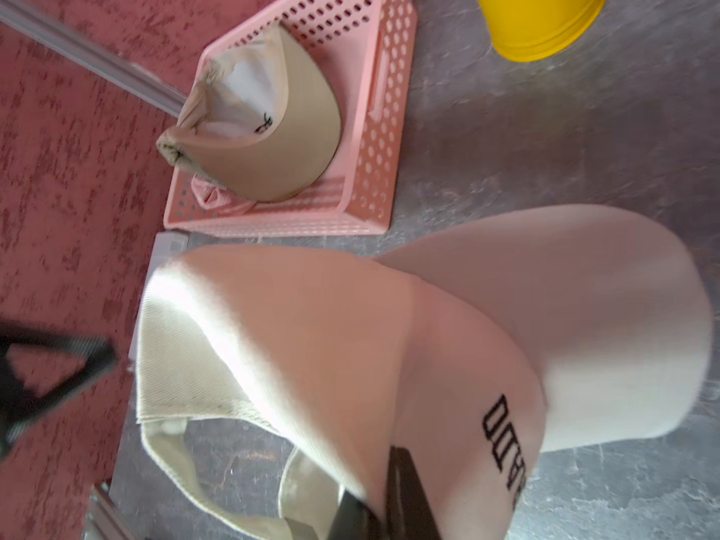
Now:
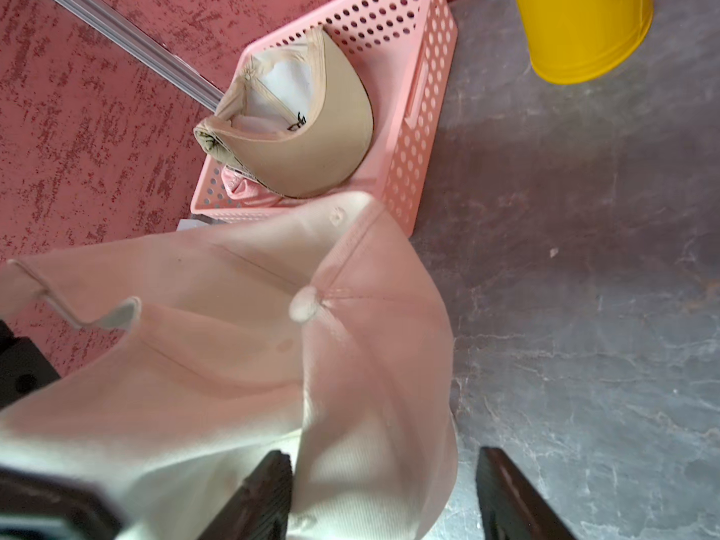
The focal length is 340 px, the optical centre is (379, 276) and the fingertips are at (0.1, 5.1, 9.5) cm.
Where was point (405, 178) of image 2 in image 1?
[375, 173]
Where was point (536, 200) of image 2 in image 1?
[508, 183]
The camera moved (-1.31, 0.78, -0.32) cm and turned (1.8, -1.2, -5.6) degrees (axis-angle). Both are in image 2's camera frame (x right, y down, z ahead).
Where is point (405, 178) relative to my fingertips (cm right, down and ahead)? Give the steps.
Match in image 1: (375, 173)
Lens distortion: small, but non-square pixels can throw off triangulation
Depth ≈ 32.6 cm
Right of the camera ≈ 2.6 cm
Down from the camera ≈ -8.7 cm
From the fingertips = (right, down, depth) - fingertips = (2.6, -8.7, 32.6) - (0.1, 5.1, 9.5) = (2.5, -13.8, 23.1) cm
Would closing now pinch that exact spot? no
